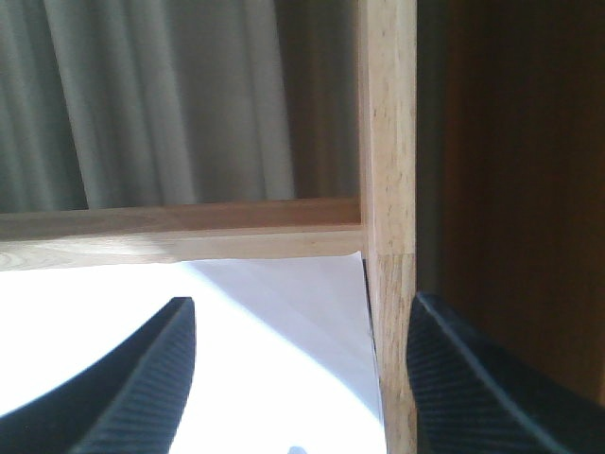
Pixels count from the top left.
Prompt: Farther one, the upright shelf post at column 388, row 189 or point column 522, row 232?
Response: point column 522, row 232

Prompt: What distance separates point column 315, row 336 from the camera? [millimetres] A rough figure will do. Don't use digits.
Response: two hundred seventy millimetres

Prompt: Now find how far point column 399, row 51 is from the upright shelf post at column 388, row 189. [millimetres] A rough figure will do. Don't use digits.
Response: fifty-three millimetres

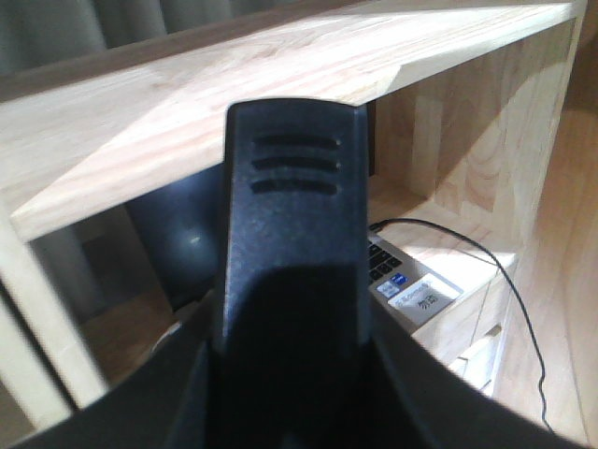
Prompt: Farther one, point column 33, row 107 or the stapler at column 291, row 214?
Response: point column 33, row 107

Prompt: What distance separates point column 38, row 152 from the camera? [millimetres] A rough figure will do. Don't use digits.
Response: two hundred ninety-one millimetres

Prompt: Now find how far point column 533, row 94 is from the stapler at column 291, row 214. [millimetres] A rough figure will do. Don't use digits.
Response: five hundred fifty-five millimetres

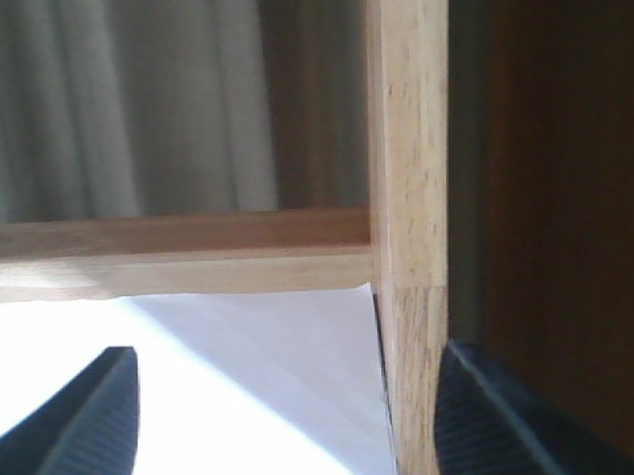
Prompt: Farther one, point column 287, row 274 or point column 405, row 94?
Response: point column 287, row 274

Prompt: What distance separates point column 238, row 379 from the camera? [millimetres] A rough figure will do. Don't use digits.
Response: two hundred eighty-three millimetres

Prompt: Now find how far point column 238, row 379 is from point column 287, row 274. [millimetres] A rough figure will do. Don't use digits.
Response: one hundred nine millimetres

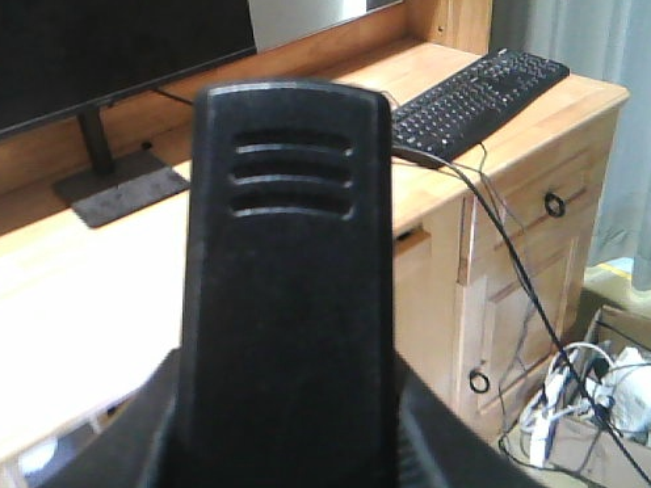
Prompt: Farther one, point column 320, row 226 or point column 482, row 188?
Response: point column 482, row 188

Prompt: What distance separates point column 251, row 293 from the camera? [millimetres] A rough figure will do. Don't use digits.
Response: ninety-six millimetres

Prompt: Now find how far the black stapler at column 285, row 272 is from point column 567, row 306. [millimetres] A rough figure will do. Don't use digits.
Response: one thousand four hundred one millimetres

